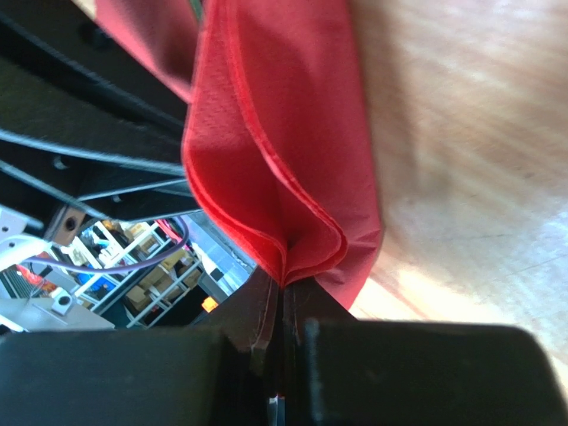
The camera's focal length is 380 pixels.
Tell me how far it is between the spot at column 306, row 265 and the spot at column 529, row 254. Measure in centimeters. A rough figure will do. 5cm
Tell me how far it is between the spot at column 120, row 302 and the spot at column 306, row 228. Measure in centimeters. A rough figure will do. 535cm
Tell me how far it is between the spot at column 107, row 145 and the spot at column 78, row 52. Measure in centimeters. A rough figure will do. 3cm
